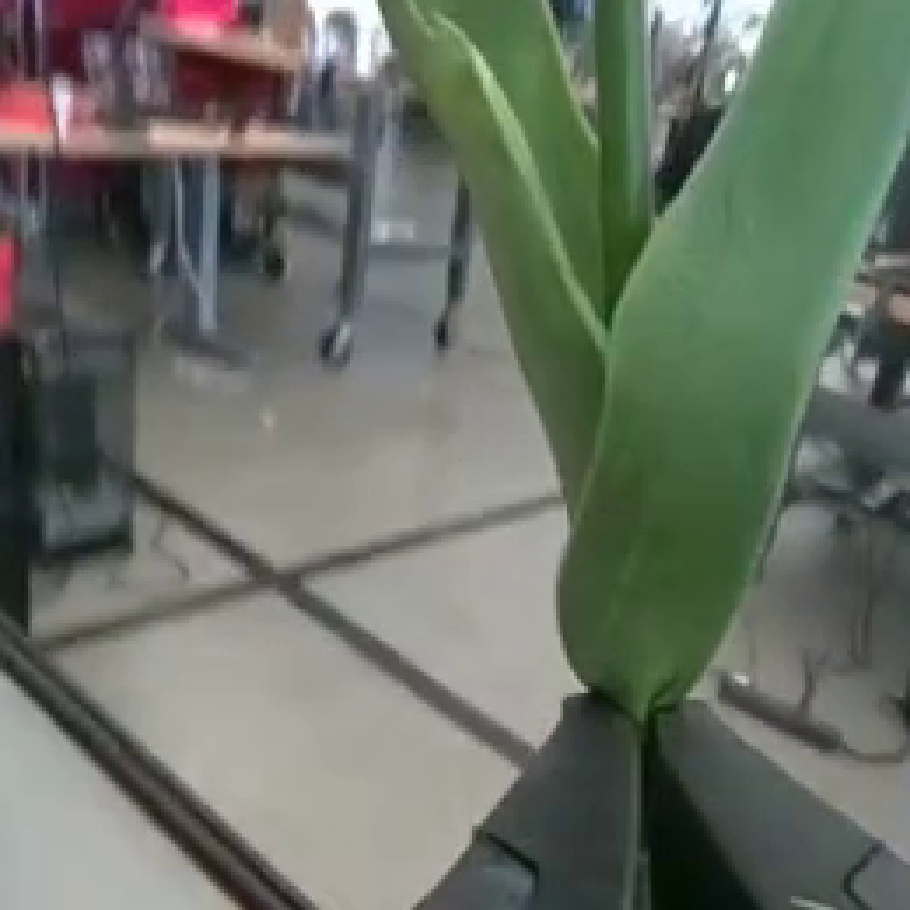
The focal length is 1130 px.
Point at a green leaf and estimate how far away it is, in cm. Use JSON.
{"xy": [722, 327], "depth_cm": 9.7}
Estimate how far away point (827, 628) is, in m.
2.76
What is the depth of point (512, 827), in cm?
7.6
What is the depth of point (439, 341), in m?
4.26
